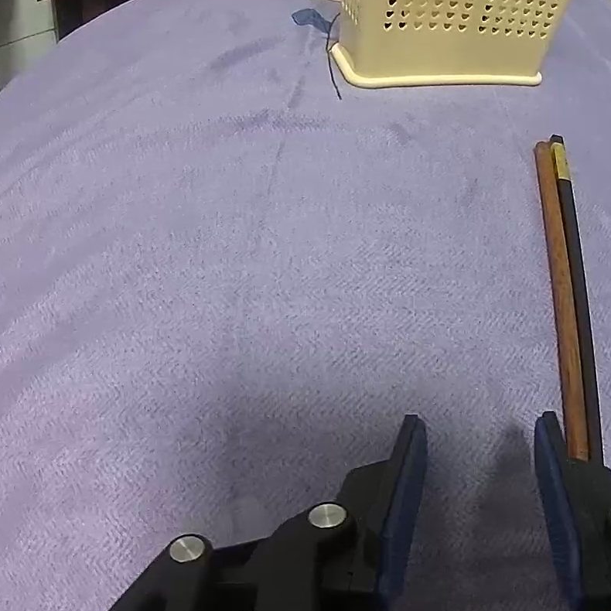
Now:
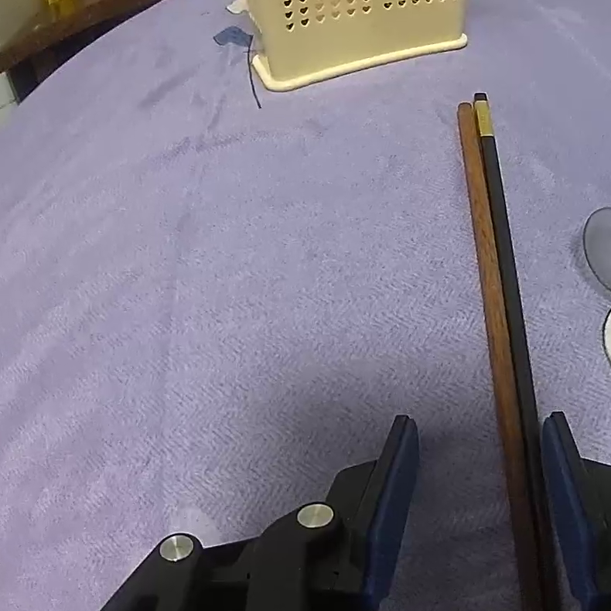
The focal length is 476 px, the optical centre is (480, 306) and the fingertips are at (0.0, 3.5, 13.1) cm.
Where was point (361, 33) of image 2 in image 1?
[450, 49]
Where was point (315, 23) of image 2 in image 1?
[411, 28]
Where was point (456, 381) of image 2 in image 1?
[530, 408]
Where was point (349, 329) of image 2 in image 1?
[431, 342]
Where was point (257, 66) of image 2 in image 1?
[336, 55]
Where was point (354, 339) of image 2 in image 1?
[435, 353]
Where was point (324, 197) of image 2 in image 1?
[408, 205]
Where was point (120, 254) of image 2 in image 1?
[183, 214]
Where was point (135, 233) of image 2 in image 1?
[203, 196]
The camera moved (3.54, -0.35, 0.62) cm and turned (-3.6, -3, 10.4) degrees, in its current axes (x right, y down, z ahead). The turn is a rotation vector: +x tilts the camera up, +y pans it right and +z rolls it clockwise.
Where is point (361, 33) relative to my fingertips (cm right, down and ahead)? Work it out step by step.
In image 1: (450, 49)
Lens distortion: too large to triangulate
Estimated depth ≈ 23.2 cm
Right of the camera ≈ -6.8 cm
Down from the camera ≈ -15.5 cm
Offset = (right, down, depth) − fingertips = (-6.8, -15.5, 23.2) − (0.0, 3.5, 13.1) = (-6.8, -19.0, 10.1) cm
Is that point where the fingertips would close? no
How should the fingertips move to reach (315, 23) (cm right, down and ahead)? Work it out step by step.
In image 1: (411, 28)
Lens distortion: too large to triangulate
Estimated depth ≈ 21.2 cm
Right of the camera ≈ -8.9 cm
Down from the camera ≈ -15.2 cm
Offset = (right, down, depth) − fingertips = (-8.9, -15.2, 21.2) − (0.0, 3.5, 13.1) = (-8.9, -18.7, 8.1) cm
Is that point where the fingertips would close? no
